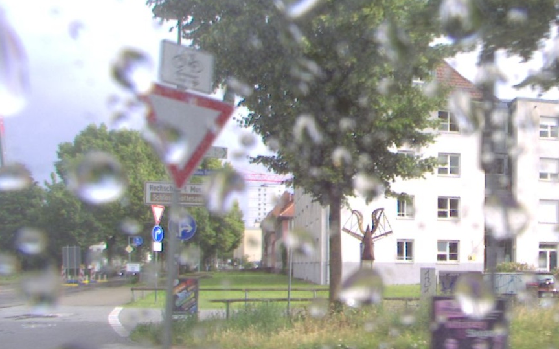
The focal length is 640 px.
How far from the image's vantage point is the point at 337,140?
12.8 metres

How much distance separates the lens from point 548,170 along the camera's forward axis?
1598 inches

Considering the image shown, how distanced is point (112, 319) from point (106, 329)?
2968 millimetres

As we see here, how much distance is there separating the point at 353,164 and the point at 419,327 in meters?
3.40

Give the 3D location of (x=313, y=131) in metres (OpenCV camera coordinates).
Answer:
(0.68, -0.81, 12.70)

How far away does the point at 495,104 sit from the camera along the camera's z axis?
16.2ft

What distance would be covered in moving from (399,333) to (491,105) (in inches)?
281

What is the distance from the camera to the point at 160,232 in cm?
2581

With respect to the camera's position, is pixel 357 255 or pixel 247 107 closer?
pixel 247 107

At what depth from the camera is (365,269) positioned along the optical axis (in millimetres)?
35856

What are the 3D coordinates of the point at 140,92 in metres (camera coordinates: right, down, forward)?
(-0.95, -0.55, 4.97)

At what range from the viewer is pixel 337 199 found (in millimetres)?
14421

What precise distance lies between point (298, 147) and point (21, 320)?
30.6ft

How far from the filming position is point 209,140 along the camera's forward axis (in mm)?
5194

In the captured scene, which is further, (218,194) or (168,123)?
(218,194)

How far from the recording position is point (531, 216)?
4005 centimetres

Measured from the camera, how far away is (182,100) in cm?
511

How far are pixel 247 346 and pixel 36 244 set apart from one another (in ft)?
242

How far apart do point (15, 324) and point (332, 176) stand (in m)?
9.74

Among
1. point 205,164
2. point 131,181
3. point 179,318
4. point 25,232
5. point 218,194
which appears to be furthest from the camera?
point 25,232

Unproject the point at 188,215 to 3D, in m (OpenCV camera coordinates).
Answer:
(-1.98, 0.91, 15.05)

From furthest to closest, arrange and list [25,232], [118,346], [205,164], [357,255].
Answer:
1. [25,232]
2. [357,255]
3. [118,346]
4. [205,164]

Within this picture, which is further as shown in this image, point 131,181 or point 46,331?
point 46,331
